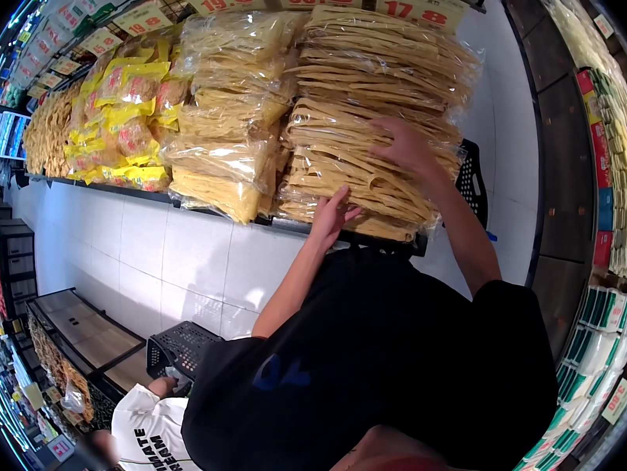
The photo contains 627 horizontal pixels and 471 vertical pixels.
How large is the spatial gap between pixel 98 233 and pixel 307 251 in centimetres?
277.6

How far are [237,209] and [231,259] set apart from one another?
1128 millimetres

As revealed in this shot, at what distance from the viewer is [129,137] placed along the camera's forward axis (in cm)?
54.2

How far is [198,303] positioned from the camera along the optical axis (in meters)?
1.678

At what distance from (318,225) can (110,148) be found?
784mm

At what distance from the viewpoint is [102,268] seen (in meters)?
1.905

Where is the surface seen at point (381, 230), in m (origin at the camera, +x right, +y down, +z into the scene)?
(0.184, -0.013, 0.637)

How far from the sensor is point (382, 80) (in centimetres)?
45.1

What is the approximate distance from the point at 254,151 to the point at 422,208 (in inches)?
15.98

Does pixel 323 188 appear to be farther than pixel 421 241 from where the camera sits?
No

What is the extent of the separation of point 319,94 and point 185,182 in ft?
1.395

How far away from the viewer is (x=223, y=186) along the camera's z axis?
0.565m

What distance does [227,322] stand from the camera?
1651mm

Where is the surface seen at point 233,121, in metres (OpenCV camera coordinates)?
(-0.186, -0.265, 0.494)

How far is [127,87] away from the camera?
498 mm

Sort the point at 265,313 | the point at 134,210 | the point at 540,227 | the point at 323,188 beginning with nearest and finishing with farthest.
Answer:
1. the point at 265,313
2. the point at 323,188
3. the point at 540,227
4. the point at 134,210

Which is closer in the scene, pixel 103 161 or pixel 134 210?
pixel 103 161

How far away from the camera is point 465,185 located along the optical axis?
1052 millimetres

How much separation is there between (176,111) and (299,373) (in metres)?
0.731

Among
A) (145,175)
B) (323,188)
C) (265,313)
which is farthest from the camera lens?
(145,175)

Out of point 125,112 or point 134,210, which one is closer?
point 125,112

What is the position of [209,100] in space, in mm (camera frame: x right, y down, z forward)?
(-295, -387, 563)

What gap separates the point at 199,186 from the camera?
22.82 inches
